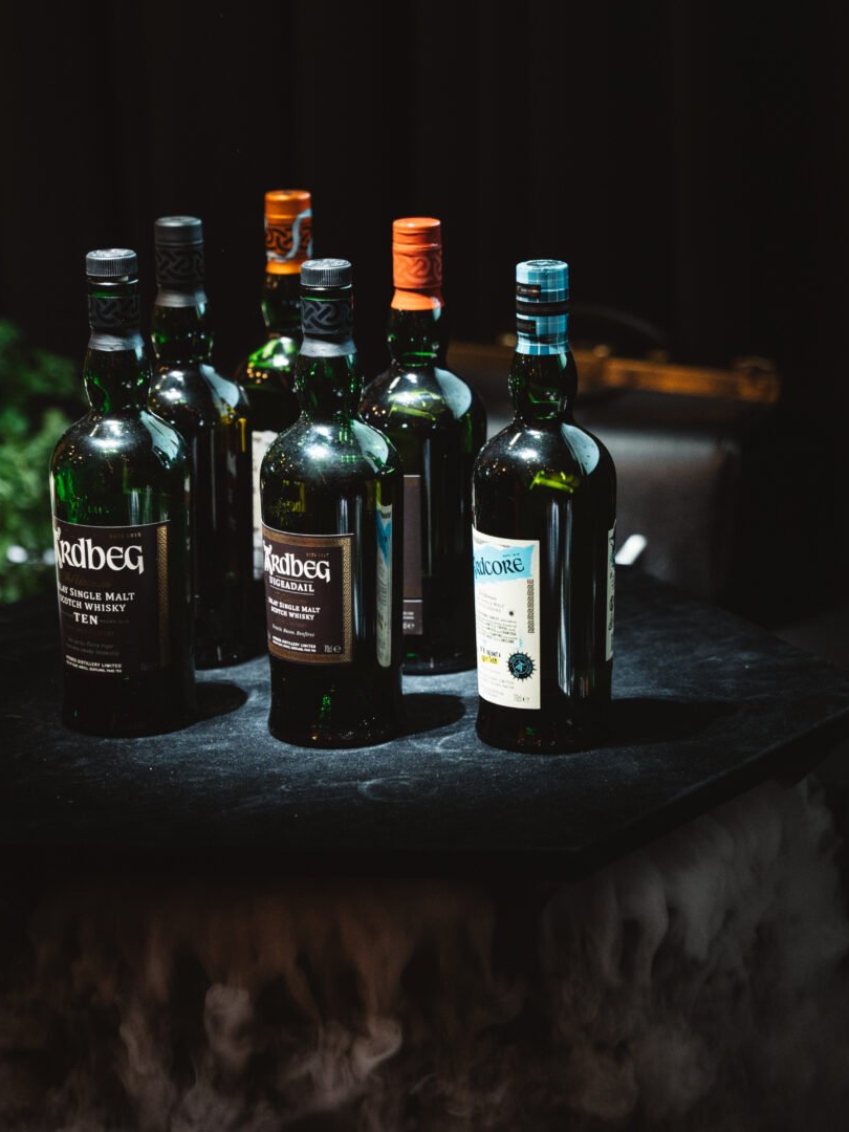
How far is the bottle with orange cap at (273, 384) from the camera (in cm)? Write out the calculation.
Opposite edges: (283, 190), (254, 578)
True span ≈ 27.9 cm
Apparent span = √((283 - 254)² + (578 - 190)²) = 389 px
Focal length ≈ 1780 px
Depth = focal length · true span / apparent span = 1780 · 27.9 / 389 = 127.7 cm
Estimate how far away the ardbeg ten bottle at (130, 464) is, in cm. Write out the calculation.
Opposite edges: (112, 249), (127, 737)
True span ≈ 30.8 cm
Apparent span = √((127 - 112)² + (737 - 249)²) = 488 px
Depth = focal length · true span / apparent span = 1780 · 30.8 / 488 = 112.3 cm
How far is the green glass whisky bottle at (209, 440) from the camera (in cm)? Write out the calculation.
Opposite edges: (166, 218), (246, 659)
True span ≈ 32.2 cm
Apparent span = √((246 - 166)² + (659 - 218)²) = 448 px
Depth = focal length · true span / apparent span = 1780 · 32.2 / 448 = 127.9 cm
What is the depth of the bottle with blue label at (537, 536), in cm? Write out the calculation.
Opposite edges: (543, 259), (543, 752)
True span ≈ 30.6 cm
Apparent span = 752 - 259 = 493 px
Depth = focal length · true span / apparent span = 1780 · 30.6 / 493 = 110.5 cm
